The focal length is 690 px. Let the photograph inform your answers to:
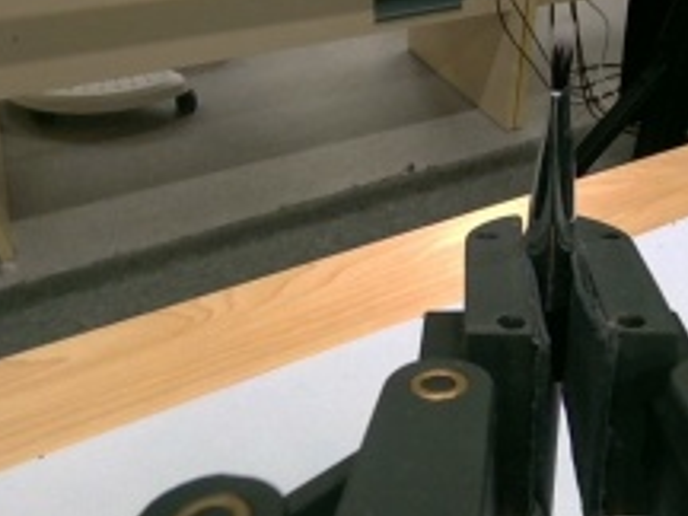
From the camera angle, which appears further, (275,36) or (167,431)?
(275,36)

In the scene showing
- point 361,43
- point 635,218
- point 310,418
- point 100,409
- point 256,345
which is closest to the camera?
point 310,418

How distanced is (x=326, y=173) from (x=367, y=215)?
0.189 m

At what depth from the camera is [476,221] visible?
50.4cm

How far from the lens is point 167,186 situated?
5.387 feet

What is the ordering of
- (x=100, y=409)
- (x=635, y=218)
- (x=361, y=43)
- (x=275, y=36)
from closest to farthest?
1. (x=100, y=409)
2. (x=635, y=218)
3. (x=275, y=36)
4. (x=361, y=43)

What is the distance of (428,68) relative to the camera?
2.051m

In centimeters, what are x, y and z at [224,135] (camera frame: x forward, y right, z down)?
(180.1, -28.8, -30.8)

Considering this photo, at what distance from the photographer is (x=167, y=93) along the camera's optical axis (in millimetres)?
1788

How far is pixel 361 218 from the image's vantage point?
1514 millimetres

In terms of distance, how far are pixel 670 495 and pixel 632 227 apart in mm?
452

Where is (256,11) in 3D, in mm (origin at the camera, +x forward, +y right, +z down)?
(1359, -162, -473)

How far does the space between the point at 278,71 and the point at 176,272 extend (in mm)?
872

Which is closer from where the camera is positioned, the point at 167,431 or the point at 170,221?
the point at 167,431

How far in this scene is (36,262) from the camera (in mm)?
1467

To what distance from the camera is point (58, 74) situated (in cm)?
130.7

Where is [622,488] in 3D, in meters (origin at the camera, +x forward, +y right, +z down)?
(0.079, 0.033, 0.028)

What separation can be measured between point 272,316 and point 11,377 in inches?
5.58

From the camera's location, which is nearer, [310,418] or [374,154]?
[310,418]

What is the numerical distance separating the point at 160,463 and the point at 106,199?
136.1cm

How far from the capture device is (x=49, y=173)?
67.14 inches

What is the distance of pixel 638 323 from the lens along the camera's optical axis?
0.076 m

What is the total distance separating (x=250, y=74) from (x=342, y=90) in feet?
0.937
